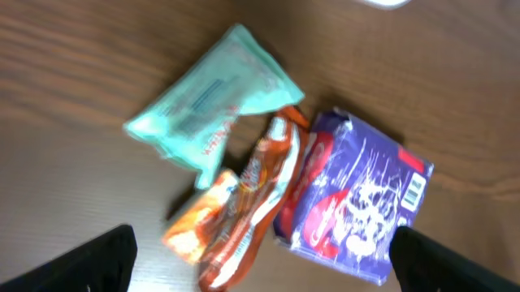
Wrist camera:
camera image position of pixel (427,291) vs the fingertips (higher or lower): Lower.
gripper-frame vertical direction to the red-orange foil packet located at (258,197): Down.
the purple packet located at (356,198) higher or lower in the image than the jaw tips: Higher.
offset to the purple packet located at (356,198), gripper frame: Right 0.08m / down 0.06m / forward 0.11m.
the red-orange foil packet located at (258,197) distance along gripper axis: 0.10m.
